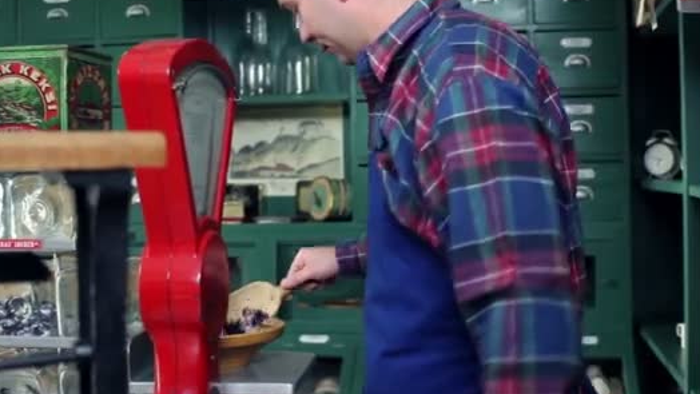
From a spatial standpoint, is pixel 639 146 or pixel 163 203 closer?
pixel 163 203

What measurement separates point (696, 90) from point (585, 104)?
126 cm

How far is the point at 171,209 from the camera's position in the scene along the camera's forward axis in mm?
1407

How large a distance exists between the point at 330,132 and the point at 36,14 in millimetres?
1191

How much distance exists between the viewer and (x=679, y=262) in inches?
136

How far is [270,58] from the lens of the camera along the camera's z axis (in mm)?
3763

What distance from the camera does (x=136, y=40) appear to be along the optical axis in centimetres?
367

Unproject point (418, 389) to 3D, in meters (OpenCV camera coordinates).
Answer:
(0.08, 0.24, 1.23)

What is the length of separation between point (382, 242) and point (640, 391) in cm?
230

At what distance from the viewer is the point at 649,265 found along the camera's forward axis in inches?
136

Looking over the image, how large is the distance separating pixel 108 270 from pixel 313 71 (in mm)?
3049

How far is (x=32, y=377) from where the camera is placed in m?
2.37

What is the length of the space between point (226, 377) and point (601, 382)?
2.04 m

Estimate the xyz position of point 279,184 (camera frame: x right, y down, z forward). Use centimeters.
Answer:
(-27, -5, 391)

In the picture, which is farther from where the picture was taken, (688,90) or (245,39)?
(245,39)

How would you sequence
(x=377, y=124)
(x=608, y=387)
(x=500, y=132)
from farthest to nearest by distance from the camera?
(x=608, y=387), (x=377, y=124), (x=500, y=132)

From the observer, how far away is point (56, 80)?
2117mm

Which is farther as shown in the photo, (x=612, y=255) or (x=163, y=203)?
(x=612, y=255)

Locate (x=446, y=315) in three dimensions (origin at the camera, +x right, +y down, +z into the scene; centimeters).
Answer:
(12, 14, 120)

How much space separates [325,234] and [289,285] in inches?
74.1

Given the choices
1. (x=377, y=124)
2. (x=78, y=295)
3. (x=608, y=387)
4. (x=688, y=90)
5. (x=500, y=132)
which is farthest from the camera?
(x=608, y=387)

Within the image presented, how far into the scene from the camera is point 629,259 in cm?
337

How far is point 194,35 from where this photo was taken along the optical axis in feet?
12.7
